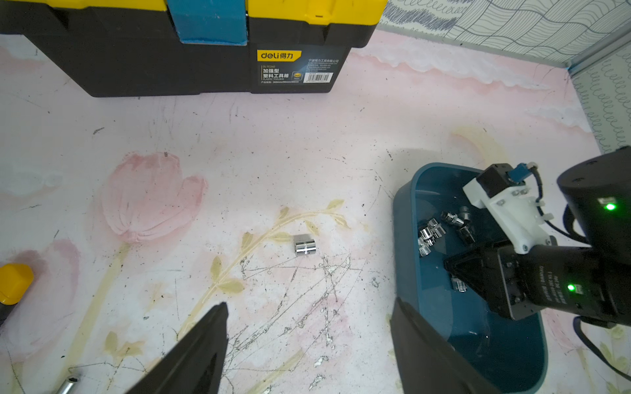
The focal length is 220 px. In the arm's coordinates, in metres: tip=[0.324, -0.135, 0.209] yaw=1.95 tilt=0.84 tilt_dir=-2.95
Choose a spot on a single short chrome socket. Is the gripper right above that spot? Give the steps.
Single short chrome socket: at (305, 245)
Going straight down, the gripper lands at: (278, 292)
Offset right in the picture ≈ 0.029 m
Offset up in the picture ≈ 0.051 m
Picture right, in the arm's axes = (cos(yaw), sin(yaw)) = (cos(1.95), sin(1.95)) = (-0.370, 0.929)
Picture up, in the arm's axes = (-sin(yaw), cos(yaw)) = (-0.929, -0.370)
Move = offset right × picture right + offset up × picture up = 0.029 × (-0.370, 0.929) + 0.051 × (-0.929, -0.370) = (-0.058, 0.008) m
New position = tip + move = (0.324, -0.135) + (-0.058, 0.008) = (0.266, -0.127) m
Distance to move = √((-0.058)² + 0.008²) = 0.059 m
Lined up (within 0.02 m)? 0.059 ≥ 0.02, so no
